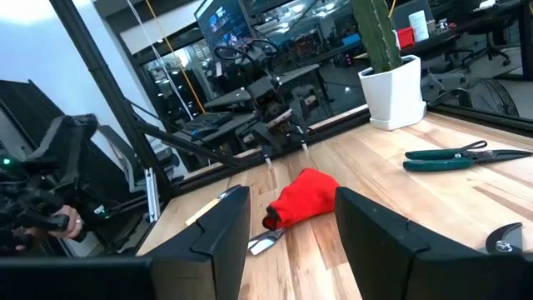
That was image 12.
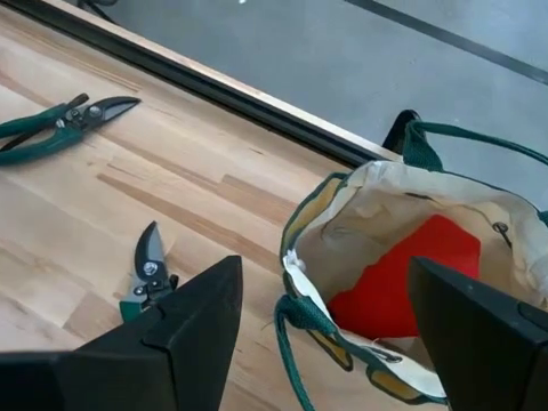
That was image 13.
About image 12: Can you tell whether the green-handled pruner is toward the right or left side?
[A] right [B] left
A
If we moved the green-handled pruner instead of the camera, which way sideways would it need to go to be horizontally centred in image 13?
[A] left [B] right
B
